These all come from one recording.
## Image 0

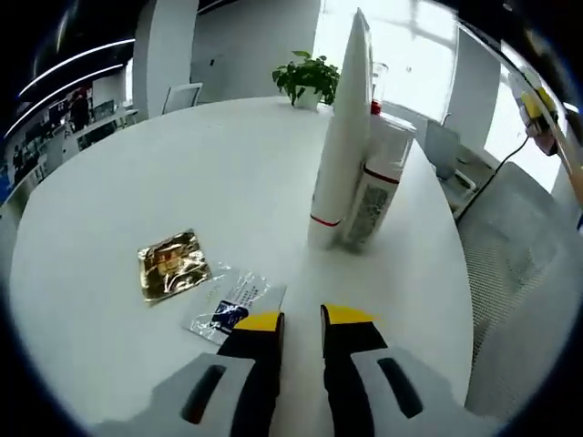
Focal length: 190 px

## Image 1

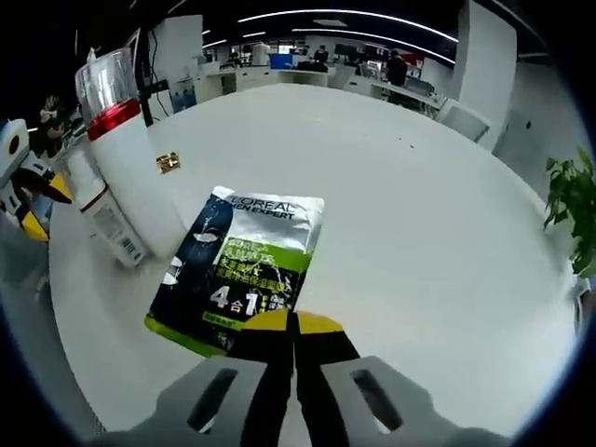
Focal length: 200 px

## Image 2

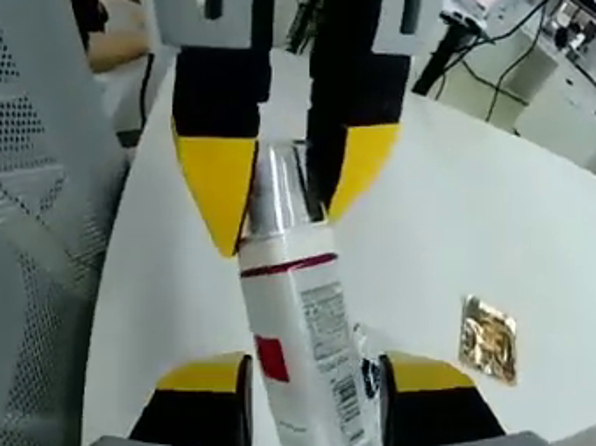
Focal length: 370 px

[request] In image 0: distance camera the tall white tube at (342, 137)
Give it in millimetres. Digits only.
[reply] 108
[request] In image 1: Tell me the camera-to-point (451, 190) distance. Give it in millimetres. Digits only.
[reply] 236
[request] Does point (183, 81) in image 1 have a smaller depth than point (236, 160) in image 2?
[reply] no
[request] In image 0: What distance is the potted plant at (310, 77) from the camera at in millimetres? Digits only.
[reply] 730
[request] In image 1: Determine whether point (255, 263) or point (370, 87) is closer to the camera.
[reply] point (255, 263)
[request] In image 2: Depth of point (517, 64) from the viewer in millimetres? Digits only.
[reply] 2753
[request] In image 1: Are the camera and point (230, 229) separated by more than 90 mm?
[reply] yes
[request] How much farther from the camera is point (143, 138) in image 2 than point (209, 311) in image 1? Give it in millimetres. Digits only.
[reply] 147
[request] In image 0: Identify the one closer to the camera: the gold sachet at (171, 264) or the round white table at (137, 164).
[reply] gold sachet
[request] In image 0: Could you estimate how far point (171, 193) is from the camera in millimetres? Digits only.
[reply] 210
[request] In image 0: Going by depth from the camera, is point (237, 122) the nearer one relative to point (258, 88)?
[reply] yes
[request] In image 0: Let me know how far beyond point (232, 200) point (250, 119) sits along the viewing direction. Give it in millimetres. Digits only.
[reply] 338
